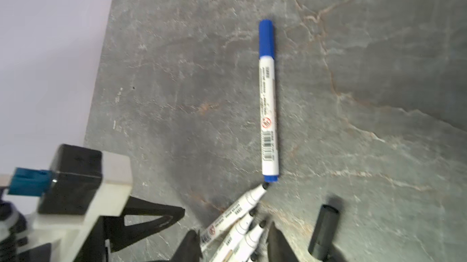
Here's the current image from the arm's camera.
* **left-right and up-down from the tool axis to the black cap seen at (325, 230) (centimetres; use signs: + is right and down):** (6.7, 5.6)
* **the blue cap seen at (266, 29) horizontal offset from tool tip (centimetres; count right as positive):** 3.4
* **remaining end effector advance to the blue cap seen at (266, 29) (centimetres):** 15.9
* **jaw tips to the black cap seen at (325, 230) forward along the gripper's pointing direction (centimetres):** 4.7
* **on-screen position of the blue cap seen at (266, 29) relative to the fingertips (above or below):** above
